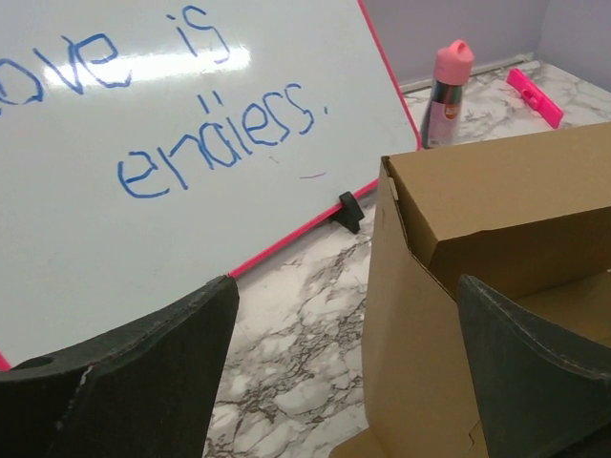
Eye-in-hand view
**If someone accidentally deleted half the image and the pink-capped bottle at (455, 56) vanished, which half went, right or left?**
Right.

**Which border of the frame, right or left, lies nearest the cardboard at (512, 210)?**
Right.

